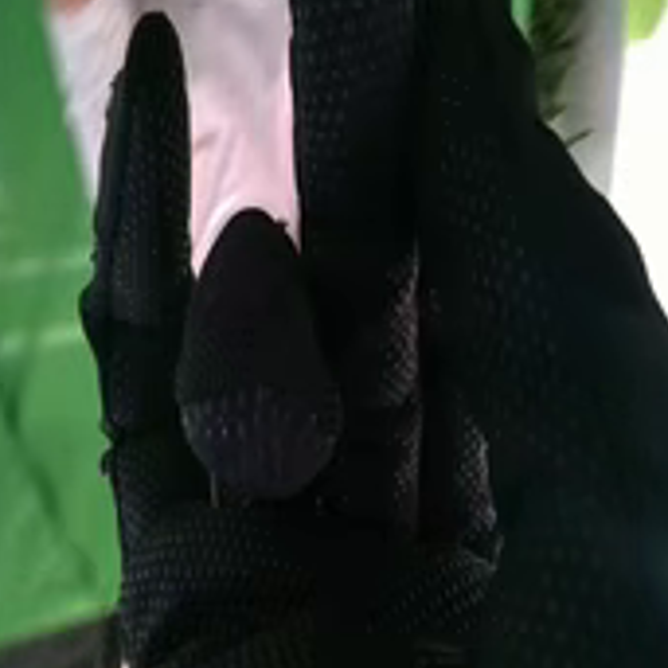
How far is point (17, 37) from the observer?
2.725 ft

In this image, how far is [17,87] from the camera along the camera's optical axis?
86.0cm

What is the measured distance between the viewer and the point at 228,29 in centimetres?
60.9

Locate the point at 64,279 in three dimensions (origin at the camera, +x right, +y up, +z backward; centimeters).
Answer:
(-66.6, 7.6, -106.2)

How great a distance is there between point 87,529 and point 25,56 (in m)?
0.777

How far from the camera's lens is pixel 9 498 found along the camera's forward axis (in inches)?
46.23

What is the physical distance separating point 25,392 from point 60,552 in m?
0.315

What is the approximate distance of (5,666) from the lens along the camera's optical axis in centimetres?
223.8

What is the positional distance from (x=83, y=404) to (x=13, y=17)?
1.962 ft

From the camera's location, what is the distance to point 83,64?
20.67 inches

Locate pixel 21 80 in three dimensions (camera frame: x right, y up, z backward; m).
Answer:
(-0.633, 0.289, -0.860)

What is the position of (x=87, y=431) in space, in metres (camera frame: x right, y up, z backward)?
(-0.698, -0.156, -1.227)

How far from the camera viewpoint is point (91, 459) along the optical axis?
4.112 feet

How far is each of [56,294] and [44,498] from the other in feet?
1.229

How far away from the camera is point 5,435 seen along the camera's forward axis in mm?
1123

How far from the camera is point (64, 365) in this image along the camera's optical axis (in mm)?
1139

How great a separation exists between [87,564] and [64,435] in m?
0.242
